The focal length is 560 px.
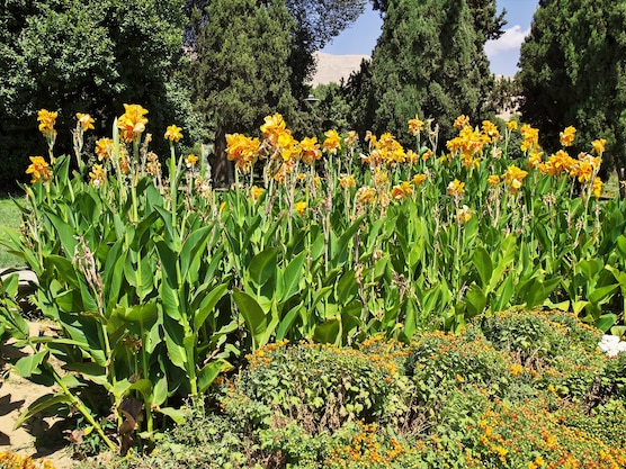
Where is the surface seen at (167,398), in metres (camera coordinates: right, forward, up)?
(-0.67, 2.54, -0.76)

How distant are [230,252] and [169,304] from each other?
1.87 feet

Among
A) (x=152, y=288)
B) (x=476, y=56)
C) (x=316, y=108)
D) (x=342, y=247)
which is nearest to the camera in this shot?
(x=152, y=288)

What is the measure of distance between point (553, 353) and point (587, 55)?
13.2m

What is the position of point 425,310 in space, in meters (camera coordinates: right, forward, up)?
(0.61, 3.06, -0.42)

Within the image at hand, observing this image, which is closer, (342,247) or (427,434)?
(427,434)

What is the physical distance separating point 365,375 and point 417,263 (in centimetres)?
124

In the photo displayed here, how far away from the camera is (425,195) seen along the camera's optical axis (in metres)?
4.52

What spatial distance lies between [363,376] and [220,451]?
0.65 metres

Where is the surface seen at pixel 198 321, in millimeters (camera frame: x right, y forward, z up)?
(-472, 2284, -358)

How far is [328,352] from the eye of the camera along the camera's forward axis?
240cm

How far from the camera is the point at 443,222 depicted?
4618 mm

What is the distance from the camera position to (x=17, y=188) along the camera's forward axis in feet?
45.9

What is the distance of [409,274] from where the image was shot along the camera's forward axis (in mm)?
3256

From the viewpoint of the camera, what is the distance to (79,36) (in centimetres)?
1192

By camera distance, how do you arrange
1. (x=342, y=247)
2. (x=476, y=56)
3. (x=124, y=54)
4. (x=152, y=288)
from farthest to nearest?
(x=476, y=56)
(x=124, y=54)
(x=342, y=247)
(x=152, y=288)

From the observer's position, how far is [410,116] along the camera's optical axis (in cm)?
1473

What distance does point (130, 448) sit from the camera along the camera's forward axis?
239 centimetres

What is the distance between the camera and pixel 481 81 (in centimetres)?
1657

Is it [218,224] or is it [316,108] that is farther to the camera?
[316,108]

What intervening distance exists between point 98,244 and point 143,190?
2.42 feet

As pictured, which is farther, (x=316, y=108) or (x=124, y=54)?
(x=316, y=108)

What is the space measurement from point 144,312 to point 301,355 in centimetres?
69
